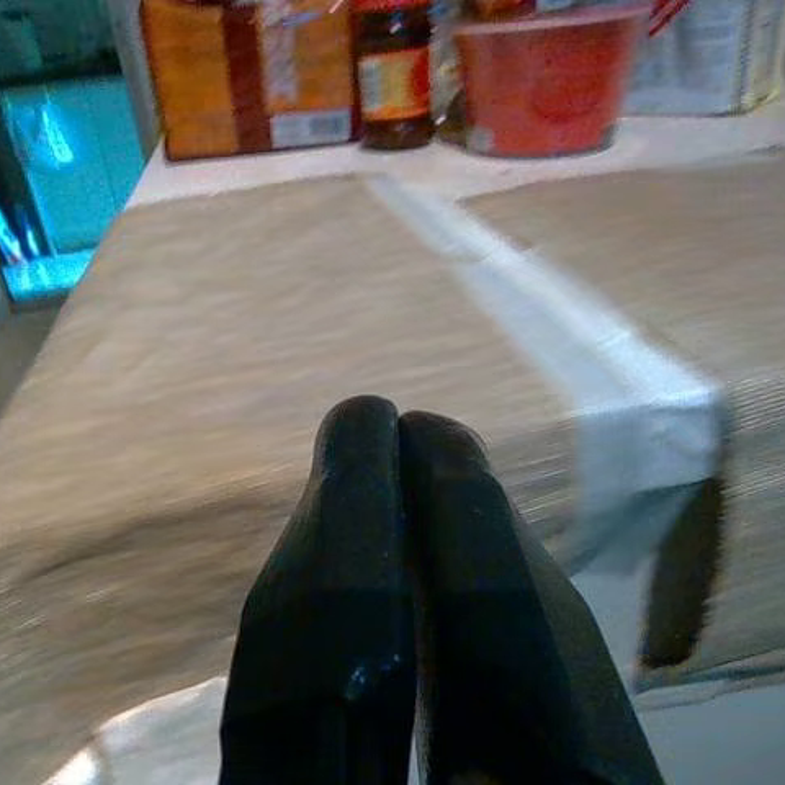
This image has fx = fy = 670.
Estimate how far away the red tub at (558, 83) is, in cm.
43.9
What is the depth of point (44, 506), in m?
0.183
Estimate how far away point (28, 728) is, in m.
0.202
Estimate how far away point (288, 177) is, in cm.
49.2
